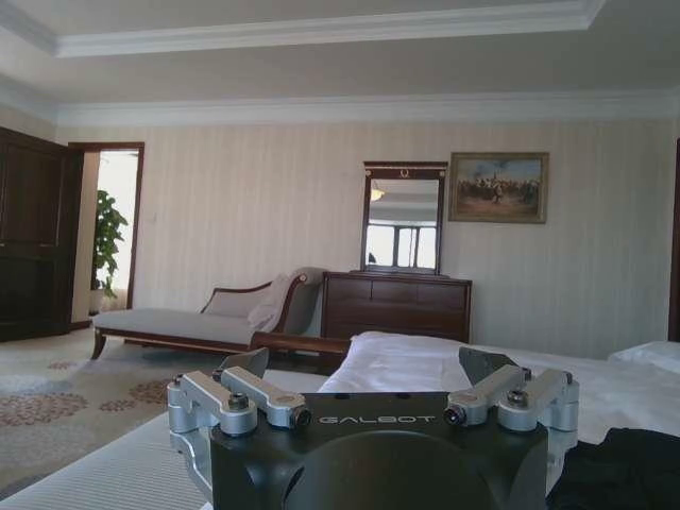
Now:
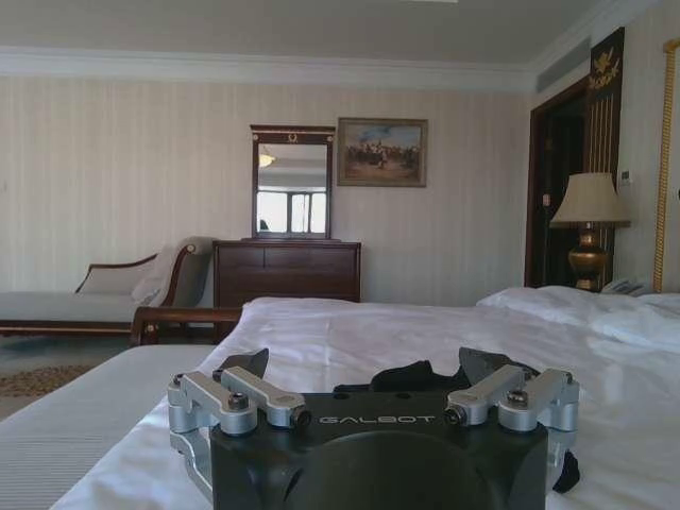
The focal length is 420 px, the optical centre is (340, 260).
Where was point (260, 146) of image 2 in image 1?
[372, 181]
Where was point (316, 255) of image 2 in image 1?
[423, 291]
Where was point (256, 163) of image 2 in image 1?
[368, 197]
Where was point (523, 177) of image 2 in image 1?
[666, 214]
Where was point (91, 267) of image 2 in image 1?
[215, 290]
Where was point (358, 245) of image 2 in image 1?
[469, 283]
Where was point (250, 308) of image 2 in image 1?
[359, 342]
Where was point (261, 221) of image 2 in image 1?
[370, 254]
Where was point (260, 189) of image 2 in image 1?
[371, 223]
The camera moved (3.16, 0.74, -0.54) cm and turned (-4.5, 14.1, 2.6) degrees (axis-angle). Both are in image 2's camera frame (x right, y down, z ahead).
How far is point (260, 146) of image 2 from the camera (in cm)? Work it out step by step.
Match in image 1: (372, 181)
Lens distortion: small
With the camera's turn undone = (372, 181) rotated by (4.5, -14.1, -2.6) degrees = (263, 146)
Shift in x = 263 - 260 = 3 px, too small to triangulate
Depth ≈ 364.4 cm
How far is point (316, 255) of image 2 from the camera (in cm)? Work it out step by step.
Match in image 1: (423, 291)
Lens distortion: small
With the camera's turn undone = (423, 291) rotated by (4.5, -14.1, -2.6) degrees = (319, 256)
Shift in x = 319 - 316 = 3 px, too small to triangulate
Depth ≈ 327.6 cm
